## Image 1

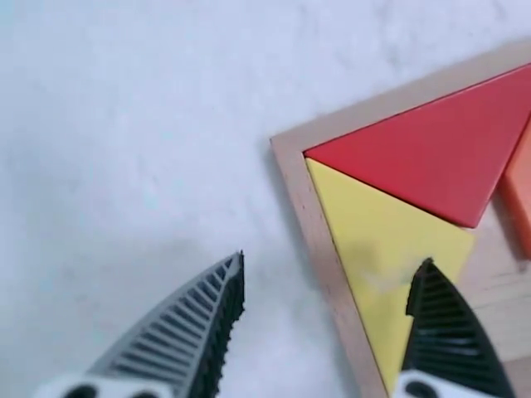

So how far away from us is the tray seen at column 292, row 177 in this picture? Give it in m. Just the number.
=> 0.142
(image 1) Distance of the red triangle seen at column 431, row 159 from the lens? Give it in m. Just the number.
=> 0.135
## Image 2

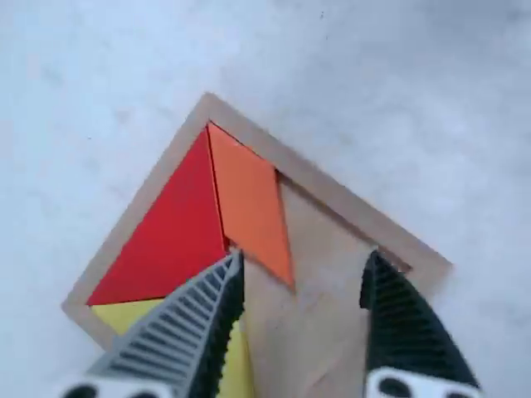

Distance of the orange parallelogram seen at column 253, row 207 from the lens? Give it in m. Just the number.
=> 0.153
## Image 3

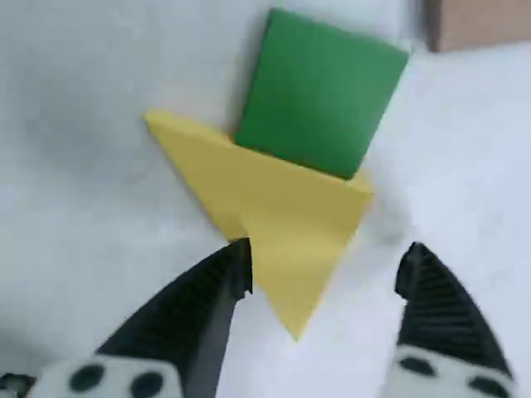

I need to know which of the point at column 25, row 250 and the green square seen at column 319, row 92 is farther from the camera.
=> point at column 25, row 250
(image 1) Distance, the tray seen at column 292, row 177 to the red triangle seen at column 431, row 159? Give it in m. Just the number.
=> 0.050
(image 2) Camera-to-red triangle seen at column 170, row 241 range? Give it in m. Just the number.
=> 0.158
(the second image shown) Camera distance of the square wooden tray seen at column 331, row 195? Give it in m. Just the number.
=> 0.150
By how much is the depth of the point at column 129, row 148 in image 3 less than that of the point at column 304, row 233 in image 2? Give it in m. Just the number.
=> 0.040
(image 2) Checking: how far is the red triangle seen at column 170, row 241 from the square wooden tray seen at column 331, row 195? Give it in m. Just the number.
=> 0.070
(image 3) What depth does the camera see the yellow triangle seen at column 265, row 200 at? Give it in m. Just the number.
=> 0.115
